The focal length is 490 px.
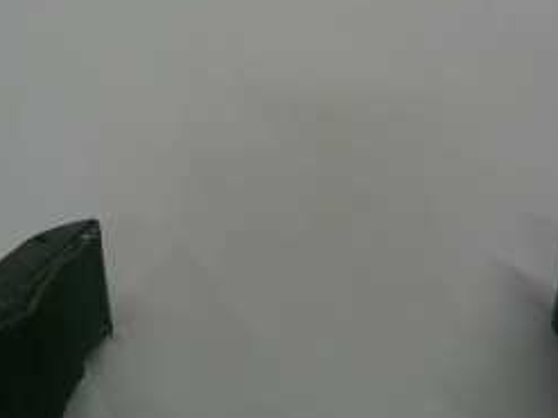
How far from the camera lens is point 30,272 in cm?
7.1

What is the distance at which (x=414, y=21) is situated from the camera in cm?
15.2

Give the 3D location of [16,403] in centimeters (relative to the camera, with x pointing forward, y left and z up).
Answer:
(6.4, 3.4, -2.6)

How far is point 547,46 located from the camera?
0.479 ft

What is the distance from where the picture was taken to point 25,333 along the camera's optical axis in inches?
2.62

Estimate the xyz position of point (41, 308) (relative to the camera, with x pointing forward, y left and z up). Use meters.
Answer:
(0.071, 0.034, -0.014)

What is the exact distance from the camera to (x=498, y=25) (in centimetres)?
14.7

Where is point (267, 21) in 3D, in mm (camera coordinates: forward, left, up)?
(153, 3, 58)

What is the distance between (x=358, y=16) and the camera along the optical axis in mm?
153

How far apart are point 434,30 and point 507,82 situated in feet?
0.091

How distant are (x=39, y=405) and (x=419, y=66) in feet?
0.414

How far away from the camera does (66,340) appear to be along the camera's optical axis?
3.03 inches

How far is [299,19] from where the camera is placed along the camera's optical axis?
153mm

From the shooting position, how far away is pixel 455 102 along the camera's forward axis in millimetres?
137

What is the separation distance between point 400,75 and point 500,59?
3.1cm
